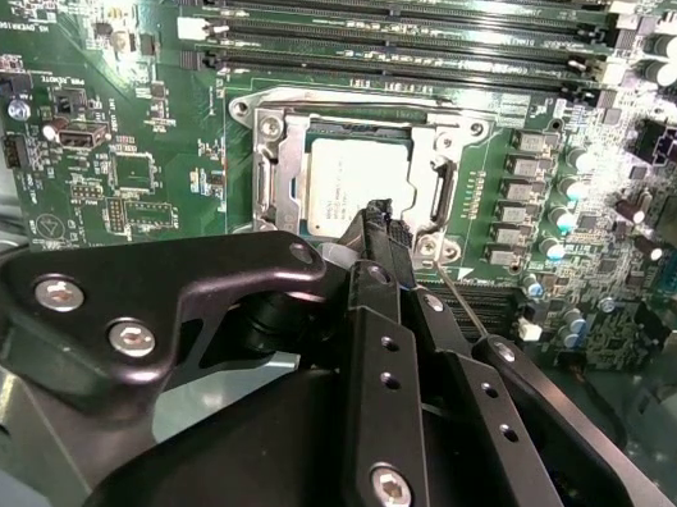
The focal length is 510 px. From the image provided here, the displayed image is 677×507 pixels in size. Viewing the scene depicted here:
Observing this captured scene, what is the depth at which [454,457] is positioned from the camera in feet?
0.27

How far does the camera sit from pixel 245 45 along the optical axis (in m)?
0.19

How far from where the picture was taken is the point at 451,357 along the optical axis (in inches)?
3.96

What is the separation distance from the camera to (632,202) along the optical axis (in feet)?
0.72

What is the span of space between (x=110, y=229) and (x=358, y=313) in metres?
0.16

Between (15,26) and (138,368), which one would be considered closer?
(138,368)

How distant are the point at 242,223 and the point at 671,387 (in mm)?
199

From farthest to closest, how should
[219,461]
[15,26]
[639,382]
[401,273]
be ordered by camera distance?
[639,382], [15,26], [401,273], [219,461]

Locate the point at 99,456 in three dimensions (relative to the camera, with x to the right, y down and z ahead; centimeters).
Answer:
(-3.1, 2.6, 6.4)

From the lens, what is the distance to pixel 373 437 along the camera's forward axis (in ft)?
0.23

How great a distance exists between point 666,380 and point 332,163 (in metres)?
0.19

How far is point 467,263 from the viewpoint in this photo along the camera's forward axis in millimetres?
233

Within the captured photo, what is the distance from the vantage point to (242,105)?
0.20 metres

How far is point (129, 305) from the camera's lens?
0.08 metres

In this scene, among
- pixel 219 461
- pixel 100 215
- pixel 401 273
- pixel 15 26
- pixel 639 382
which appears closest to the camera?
pixel 219 461

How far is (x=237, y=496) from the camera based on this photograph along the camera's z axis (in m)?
0.06

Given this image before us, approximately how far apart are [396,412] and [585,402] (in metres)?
0.20

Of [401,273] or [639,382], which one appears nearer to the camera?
[401,273]

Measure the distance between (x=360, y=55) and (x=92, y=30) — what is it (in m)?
0.10

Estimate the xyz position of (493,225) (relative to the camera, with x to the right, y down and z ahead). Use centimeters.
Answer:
(6.8, -1.2, 22.3)

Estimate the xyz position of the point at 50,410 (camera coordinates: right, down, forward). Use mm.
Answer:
(-38, 21, 66)

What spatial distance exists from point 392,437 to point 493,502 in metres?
0.02

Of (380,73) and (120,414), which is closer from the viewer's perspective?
(120,414)
